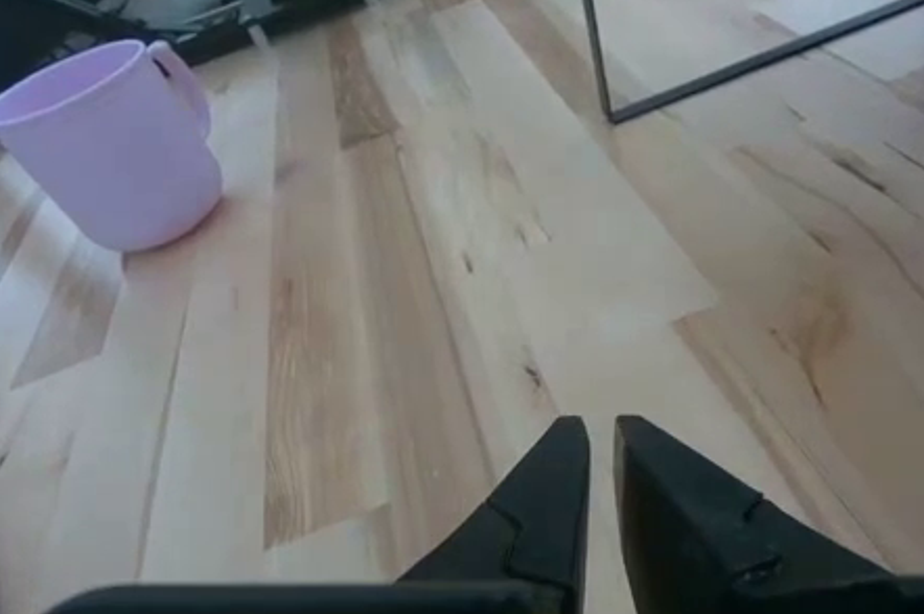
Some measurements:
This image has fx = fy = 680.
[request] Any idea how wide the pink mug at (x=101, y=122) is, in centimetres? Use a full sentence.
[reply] The pink mug at (x=101, y=122) measures 11.5 centimetres across.
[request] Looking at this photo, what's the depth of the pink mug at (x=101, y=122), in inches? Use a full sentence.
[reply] Along the camera's viewing axis, the pink mug at (x=101, y=122) is 13.0 inches out.
